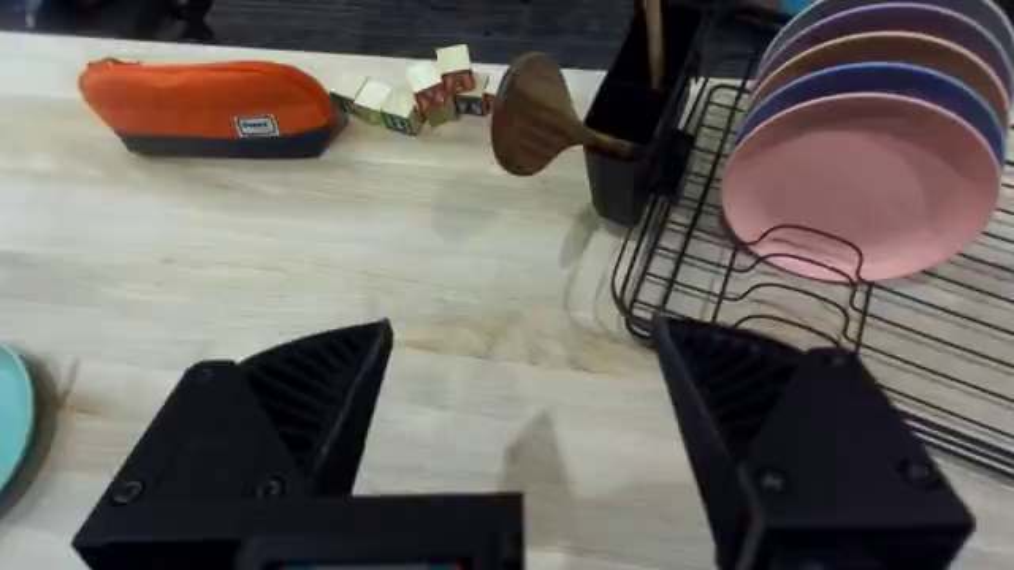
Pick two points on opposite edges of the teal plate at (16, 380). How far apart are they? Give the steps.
Actual span ≈ 9.7 cm
Edges: (17, 357), (17, 472)
Span in pixels = 472 - 357 = 115 px
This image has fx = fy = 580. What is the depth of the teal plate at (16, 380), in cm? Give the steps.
Depth = focal length · actual span / span in pixels = 580 · 9.7 / 115 = 48.9 cm
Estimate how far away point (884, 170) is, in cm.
41.3
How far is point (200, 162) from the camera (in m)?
0.59
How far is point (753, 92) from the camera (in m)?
0.46
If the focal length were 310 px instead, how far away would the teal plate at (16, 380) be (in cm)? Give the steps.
Depth = focal length · actual span / span in pixels = 310 · 9.7 / 115 = 26.1 cm
